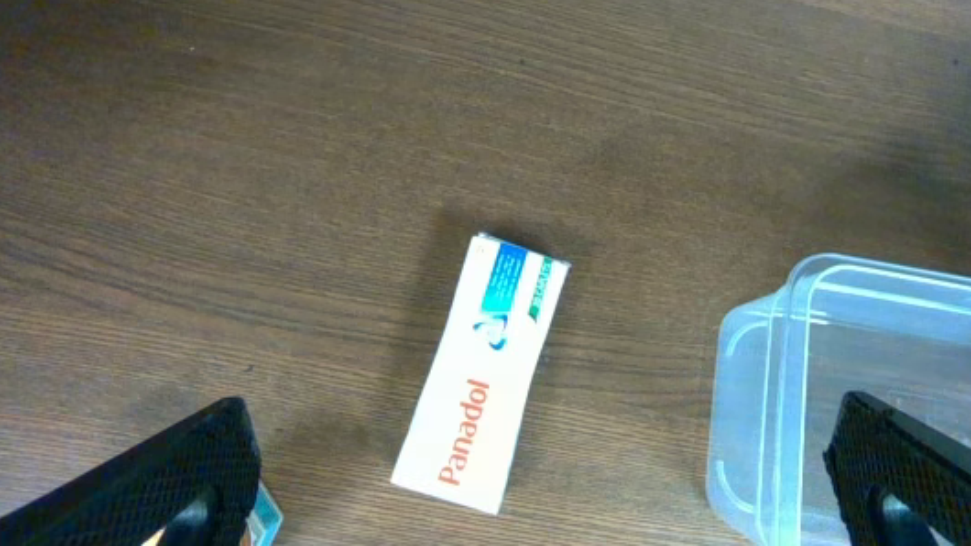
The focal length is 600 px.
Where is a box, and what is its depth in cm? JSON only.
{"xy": [457, 455], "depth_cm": 27.1}
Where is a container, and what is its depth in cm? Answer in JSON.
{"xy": [916, 336], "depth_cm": 34.7}
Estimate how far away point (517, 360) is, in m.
0.28
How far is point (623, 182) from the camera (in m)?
0.35
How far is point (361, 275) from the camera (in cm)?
31.3
